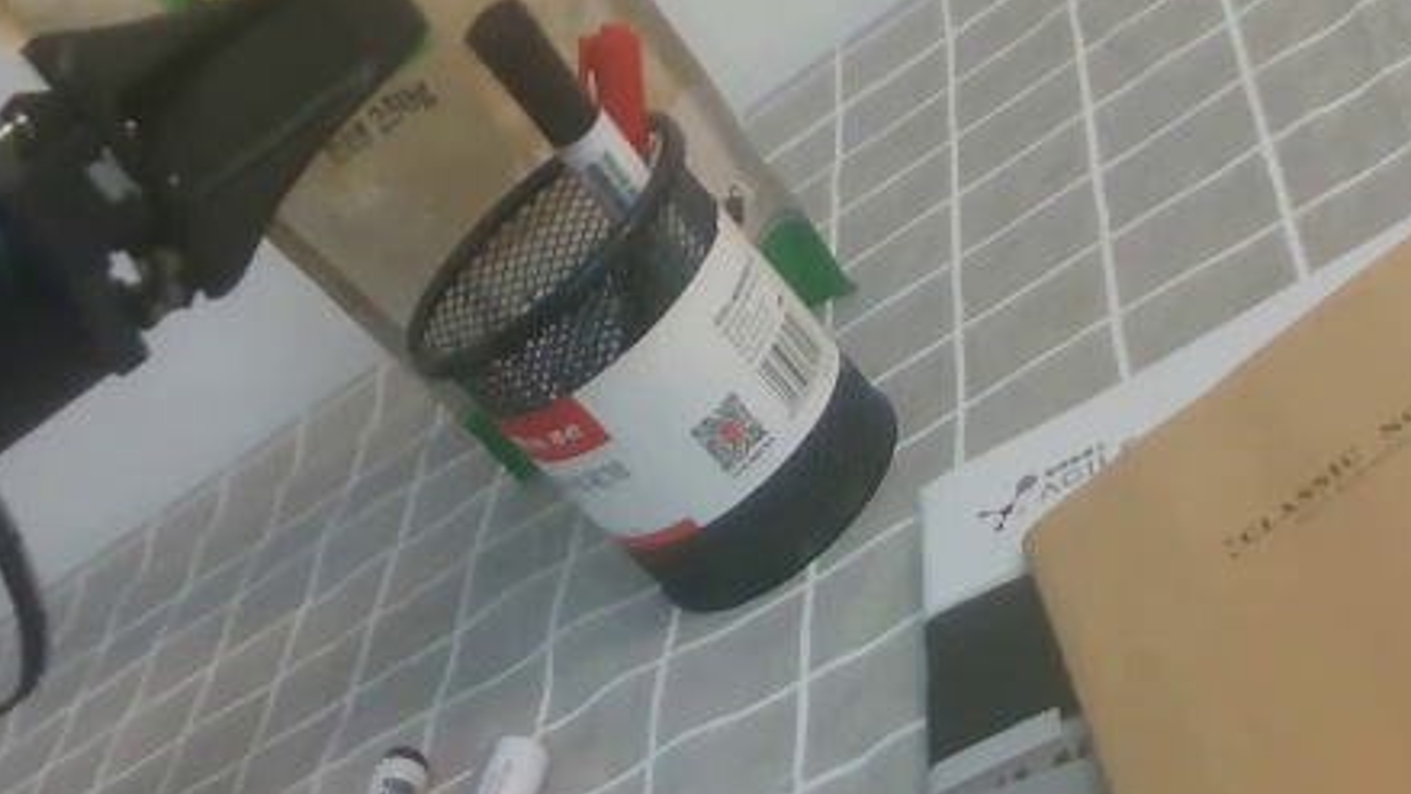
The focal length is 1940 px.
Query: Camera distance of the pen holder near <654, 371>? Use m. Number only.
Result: 0.47
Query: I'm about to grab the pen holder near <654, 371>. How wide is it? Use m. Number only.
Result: 0.08
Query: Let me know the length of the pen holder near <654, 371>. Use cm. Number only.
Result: 12
